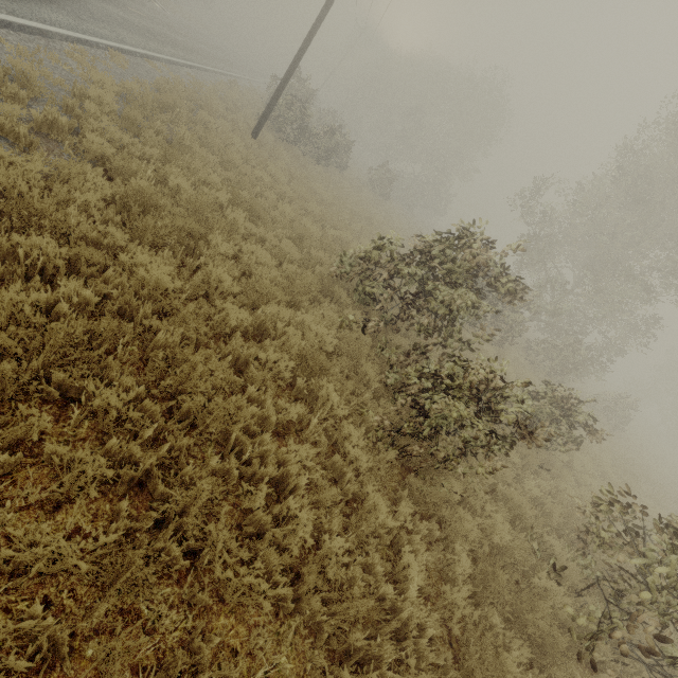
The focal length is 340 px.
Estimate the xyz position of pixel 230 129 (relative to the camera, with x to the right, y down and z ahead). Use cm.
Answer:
(-420, -810, 1312)

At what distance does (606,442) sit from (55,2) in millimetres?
27412

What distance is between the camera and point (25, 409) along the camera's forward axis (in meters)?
2.75

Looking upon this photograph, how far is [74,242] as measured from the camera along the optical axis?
4.51 meters

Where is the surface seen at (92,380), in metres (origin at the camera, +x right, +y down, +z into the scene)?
(-2.36, 0.40, 3.25)

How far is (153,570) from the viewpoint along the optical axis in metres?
2.51

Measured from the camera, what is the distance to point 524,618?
4.47 m

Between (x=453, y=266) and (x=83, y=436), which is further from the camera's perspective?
(x=453, y=266)

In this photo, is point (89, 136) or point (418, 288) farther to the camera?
point (418, 288)

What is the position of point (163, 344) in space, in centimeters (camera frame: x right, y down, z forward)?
(-213, 7, 411)

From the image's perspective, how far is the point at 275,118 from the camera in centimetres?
1886

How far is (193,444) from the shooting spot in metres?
3.73

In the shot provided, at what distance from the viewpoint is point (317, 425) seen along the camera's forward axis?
489 centimetres

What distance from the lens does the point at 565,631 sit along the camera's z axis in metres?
4.78

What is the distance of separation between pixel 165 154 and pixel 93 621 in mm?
8260

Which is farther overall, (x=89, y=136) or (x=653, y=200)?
(x=653, y=200)

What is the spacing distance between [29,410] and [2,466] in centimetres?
44

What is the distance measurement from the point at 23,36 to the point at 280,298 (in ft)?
29.6

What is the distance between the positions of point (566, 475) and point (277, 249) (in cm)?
935

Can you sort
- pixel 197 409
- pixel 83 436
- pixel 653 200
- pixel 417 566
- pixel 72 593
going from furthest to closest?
pixel 653 200, pixel 417 566, pixel 197 409, pixel 83 436, pixel 72 593

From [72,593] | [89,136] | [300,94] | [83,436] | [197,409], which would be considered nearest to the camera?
[72,593]

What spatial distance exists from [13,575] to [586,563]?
26.8 ft

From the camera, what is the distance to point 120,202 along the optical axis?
5.51 meters
